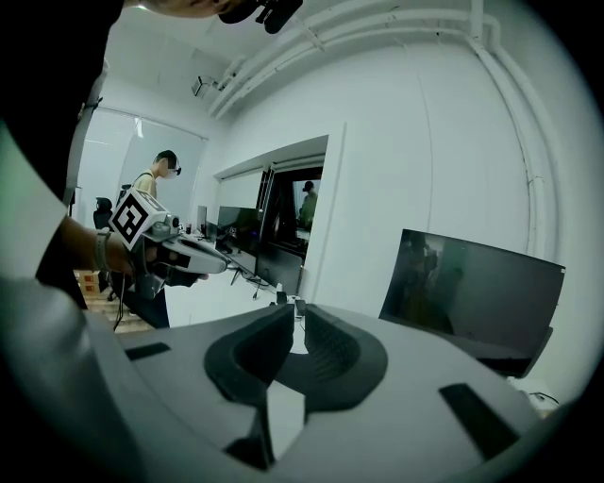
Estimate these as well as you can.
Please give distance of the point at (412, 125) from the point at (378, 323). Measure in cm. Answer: 94.5 cm
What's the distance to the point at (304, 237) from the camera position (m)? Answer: 1.181 m
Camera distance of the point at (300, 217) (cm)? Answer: 124.2 cm
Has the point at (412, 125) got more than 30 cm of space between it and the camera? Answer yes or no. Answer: yes
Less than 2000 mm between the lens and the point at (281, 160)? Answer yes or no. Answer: yes
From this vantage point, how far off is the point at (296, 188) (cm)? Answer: 129.7 cm
